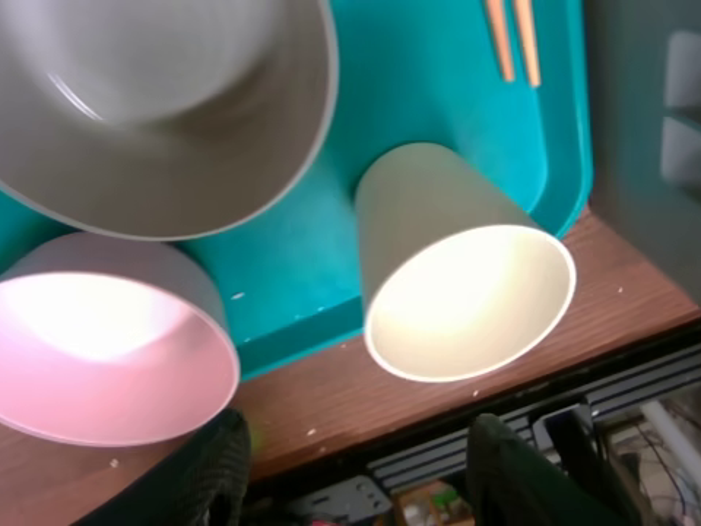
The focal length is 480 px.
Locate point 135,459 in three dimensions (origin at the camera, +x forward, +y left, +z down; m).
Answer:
(0.350, 0.158, 0.145)

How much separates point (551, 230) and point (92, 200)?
8.22 inches

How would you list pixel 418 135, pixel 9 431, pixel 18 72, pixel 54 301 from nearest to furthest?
1. pixel 18 72
2. pixel 418 135
3. pixel 54 301
4. pixel 9 431

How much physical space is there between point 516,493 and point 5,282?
7.53 inches

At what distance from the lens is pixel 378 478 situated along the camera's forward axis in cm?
37.6

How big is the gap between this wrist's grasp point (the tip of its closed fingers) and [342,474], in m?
0.30

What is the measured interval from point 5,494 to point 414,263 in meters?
0.39

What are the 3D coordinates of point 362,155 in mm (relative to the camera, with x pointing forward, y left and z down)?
(215, -6, -48)

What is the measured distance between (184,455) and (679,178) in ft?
0.64

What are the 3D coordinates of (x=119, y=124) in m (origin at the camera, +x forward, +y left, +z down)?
(0.187, 0.091, -0.054)

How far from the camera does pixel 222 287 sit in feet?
0.83

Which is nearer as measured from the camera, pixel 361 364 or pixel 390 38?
pixel 390 38

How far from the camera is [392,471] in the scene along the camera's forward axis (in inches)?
14.74

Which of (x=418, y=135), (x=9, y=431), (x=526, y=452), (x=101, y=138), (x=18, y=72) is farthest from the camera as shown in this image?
(x=9, y=431)

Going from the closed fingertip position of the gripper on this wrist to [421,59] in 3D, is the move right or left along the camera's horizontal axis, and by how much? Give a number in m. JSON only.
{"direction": "right", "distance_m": 0.028}

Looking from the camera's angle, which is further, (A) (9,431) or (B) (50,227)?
(A) (9,431)

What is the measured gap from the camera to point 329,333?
0.27 metres

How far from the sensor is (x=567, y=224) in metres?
0.24

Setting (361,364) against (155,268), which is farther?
(361,364)

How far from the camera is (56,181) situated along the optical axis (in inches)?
6.52

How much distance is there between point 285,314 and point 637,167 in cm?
18.8

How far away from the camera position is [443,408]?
359 millimetres

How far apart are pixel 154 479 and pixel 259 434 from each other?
0.989 ft

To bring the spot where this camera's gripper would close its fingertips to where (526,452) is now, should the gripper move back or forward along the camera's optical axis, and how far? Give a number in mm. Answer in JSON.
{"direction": "back", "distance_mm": 22}

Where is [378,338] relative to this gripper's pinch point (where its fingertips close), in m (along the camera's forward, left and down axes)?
(0.074, -0.009, -0.007)

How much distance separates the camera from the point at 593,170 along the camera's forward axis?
0.23 meters

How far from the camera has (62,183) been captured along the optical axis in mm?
167
